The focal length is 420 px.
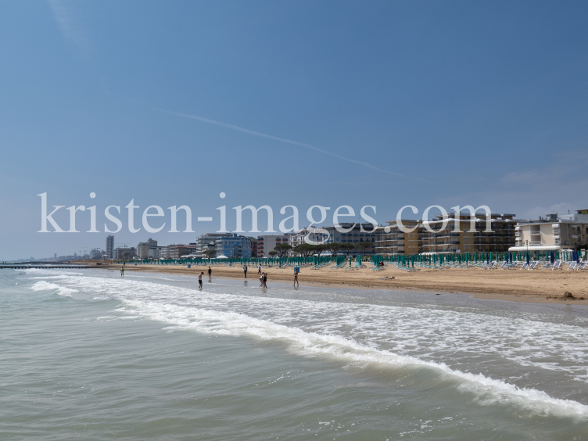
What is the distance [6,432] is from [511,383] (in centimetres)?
731

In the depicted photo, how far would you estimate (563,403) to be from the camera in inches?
236

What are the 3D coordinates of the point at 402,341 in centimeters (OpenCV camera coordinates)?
(267, 302, 1058)

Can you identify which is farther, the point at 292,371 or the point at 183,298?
the point at 183,298

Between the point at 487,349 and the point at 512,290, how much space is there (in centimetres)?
1921

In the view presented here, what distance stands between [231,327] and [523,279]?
29.8 meters

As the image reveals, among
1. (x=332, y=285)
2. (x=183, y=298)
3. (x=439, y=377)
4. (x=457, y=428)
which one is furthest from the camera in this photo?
(x=332, y=285)

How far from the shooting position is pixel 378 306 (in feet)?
61.6

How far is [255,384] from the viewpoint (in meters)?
6.81

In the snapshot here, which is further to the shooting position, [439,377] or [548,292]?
[548,292]

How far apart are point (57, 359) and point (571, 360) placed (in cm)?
1042

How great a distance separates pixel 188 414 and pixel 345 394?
233 cm

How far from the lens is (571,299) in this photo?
21.1 m

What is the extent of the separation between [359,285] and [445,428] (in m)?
31.6

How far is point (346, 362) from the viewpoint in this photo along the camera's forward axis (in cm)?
835

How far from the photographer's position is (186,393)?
627cm

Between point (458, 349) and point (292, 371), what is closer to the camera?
point (292, 371)

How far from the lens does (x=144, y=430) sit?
4871mm

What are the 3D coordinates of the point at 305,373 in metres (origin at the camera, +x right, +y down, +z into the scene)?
(0.19, 2.75, 7.50)

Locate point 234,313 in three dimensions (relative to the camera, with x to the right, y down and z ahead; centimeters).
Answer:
(-241, 374, 1646)

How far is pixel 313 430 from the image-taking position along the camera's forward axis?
4965mm

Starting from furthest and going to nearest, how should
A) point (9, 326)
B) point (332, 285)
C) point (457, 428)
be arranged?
point (332, 285) > point (9, 326) > point (457, 428)

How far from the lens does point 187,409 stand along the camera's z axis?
5.63m
